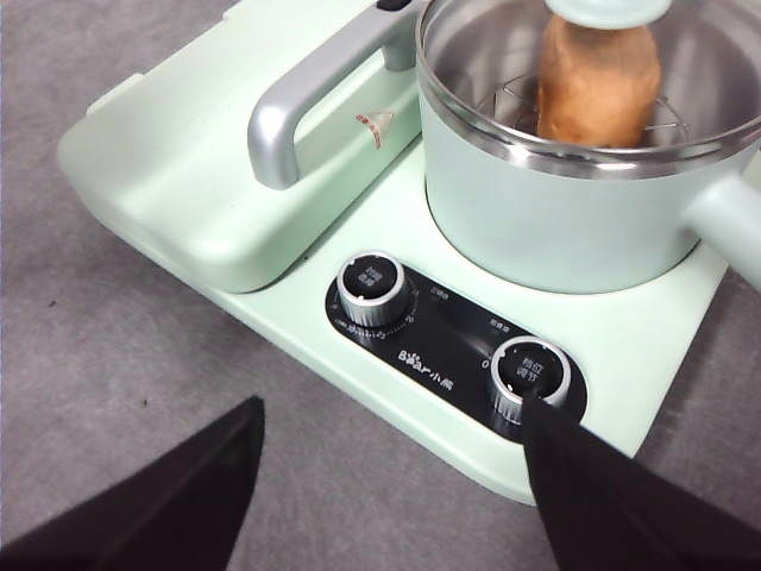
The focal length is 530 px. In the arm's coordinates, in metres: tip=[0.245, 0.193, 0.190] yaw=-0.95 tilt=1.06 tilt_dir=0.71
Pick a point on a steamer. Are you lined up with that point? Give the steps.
Steamer: at (559, 227)
Where the gripper would land, going straight down: (442, 569)
Error right in the picture ≈ 0.062 m
Error up in the picture ≈ 0.106 m
Picture right, in the arm's axes = (cos(yaw), sin(yaw)) = (cos(-0.95), sin(-0.95)) = (0.582, -0.813)
Picture up, in the arm's axes = (-sin(yaw), cos(yaw)) = (0.813, 0.582)
Move = error right × picture right + error up × picture up = 0.062 × (0.582, -0.813) + 0.106 × (0.813, 0.582) = (0.122, 0.011) m
Goal = tip + move = (0.245, 0.193) + (0.122, 0.011) = (0.367, 0.204) m
Distance to move = √(0.122² + 0.011²) = 0.122 m
Lined up (within 0.02 m)? 0.122 ≥ 0.02, so no
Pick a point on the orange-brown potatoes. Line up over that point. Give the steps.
Orange-brown potatoes: at (595, 77)
Where the gripper would land, going straight down: (442, 569)
Error right in the picture ≈ 0.085 m
Error up in the picture ≈ 0.163 m
Picture right, in the arm's axes = (cos(yaw), sin(yaw)) = (cos(-0.95), sin(-0.95)) = (0.582, -0.813)
Picture up, in the arm's axes = (-sin(yaw), cos(yaw)) = (0.813, 0.582)
Move = error right × picture right + error up × picture up = 0.085 × (0.582, -0.813) + 0.163 × (0.813, 0.582) = (0.182, 0.026) m
Goal = tip + move = (0.245, 0.193) + (0.182, 0.026) = (0.427, 0.219) m
Distance to move = √(0.182² + 0.026²) = 0.184 m
Already lined up (within 0.02 m)? 0.184 ≥ 0.02, so no
